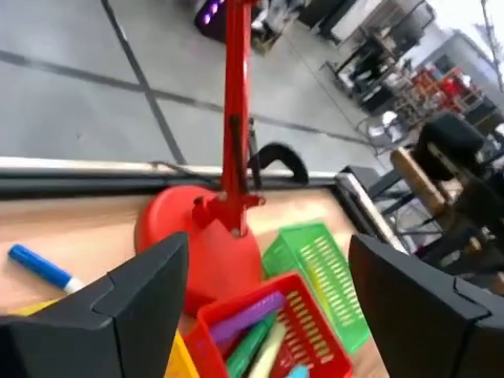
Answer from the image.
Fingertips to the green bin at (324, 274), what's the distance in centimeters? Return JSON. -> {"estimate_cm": 38.7}
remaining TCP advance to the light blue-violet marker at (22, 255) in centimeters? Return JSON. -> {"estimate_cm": 11.9}
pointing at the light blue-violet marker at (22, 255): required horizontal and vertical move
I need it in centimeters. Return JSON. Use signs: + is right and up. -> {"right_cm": -17.3, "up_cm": -7.3}
